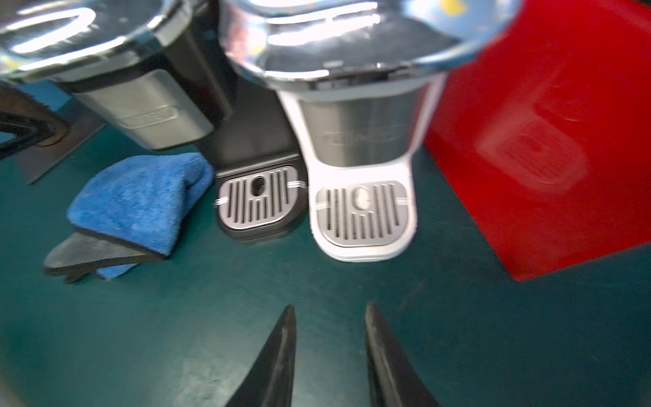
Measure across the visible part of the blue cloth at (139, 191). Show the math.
Actual size ≈ 12.6 cm
Edge pixels: (102, 170), (183, 217)
Size in pixels = √((183 − 102)² + (217 − 170)²) = 94 px
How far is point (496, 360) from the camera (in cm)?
20.0
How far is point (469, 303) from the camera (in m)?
0.223
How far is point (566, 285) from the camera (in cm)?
21.9
